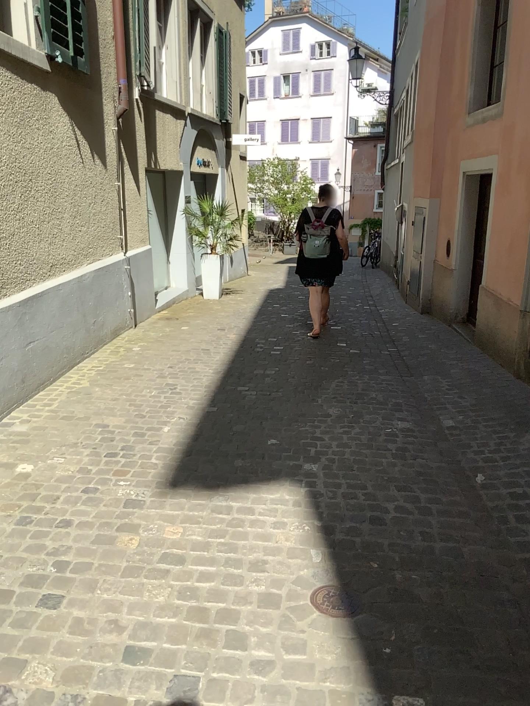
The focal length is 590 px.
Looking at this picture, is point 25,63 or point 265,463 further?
point 25,63

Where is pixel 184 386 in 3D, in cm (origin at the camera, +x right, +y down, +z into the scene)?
(-61, 26, 440)

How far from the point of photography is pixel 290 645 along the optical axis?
6.07ft

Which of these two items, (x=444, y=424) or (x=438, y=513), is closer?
(x=438, y=513)

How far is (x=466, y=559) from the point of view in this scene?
232cm

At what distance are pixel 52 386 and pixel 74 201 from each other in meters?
1.70

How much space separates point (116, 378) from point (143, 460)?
151 centimetres

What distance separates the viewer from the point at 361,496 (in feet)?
9.20

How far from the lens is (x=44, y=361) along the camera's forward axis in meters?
4.27

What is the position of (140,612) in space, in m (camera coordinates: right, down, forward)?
(-0.42, 0.87, 1.97)

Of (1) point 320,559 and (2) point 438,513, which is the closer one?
(1) point 320,559

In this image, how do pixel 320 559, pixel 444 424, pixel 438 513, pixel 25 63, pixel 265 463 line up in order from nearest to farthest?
pixel 320 559 → pixel 438 513 → pixel 265 463 → pixel 444 424 → pixel 25 63

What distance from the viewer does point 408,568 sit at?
2262 mm

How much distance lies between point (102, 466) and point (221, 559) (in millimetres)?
1034

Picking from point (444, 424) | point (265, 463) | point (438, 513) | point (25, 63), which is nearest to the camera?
point (438, 513)

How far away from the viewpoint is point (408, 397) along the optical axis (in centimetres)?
427

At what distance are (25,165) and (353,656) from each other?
3.70 meters

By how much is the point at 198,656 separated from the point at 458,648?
32.1 inches

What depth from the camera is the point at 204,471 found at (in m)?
3.02

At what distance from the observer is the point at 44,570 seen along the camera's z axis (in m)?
2.17

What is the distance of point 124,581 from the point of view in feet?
6.95

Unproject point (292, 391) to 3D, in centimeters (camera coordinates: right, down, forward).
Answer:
(20, 30, 437)

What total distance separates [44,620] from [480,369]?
3856mm
